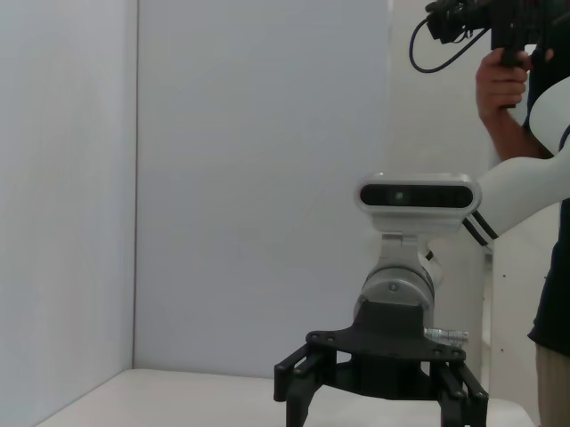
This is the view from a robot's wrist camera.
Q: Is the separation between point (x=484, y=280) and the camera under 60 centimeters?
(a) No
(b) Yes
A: (a)
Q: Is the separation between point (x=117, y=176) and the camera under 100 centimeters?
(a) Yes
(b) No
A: (a)
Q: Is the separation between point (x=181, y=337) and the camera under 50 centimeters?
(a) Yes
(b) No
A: (b)
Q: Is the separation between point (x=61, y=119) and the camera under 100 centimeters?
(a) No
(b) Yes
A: (b)
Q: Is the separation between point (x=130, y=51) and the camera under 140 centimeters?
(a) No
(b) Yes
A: (b)
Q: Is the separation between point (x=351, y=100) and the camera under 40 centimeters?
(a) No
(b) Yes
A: (a)
